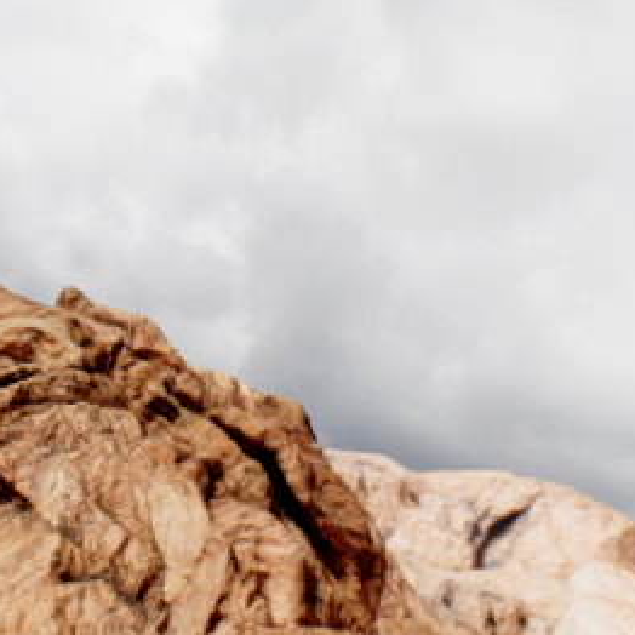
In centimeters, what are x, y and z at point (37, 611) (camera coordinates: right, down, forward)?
(-1097, 1166, 2912)

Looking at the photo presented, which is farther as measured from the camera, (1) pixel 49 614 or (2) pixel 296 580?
(2) pixel 296 580

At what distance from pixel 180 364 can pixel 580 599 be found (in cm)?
2269

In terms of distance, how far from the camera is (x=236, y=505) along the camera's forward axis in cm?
4073

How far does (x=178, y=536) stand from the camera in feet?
116

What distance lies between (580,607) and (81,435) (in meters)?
24.4

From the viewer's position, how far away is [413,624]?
38.1 m

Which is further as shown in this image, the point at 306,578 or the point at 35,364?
the point at 306,578

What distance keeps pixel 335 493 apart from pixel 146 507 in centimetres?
1878

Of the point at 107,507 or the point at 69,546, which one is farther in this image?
the point at 107,507

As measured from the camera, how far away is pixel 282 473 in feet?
149

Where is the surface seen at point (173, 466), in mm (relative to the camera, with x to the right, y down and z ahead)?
(-7357, 7606, 37663)

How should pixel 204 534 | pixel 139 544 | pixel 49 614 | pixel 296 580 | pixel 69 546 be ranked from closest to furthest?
1. pixel 49 614
2. pixel 69 546
3. pixel 139 544
4. pixel 204 534
5. pixel 296 580

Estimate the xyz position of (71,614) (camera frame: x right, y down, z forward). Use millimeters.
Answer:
(-9864, 11937, 29912)

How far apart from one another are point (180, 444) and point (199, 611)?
30.8 ft

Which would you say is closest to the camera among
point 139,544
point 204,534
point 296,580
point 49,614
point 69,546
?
point 49,614

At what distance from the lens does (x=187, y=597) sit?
34175 millimetres

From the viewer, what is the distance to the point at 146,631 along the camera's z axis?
3166 centimetres

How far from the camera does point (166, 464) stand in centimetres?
3745

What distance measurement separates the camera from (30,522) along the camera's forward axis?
107 feet

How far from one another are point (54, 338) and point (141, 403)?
6.27m

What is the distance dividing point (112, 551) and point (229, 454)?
441 inches

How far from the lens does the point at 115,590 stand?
104 ft
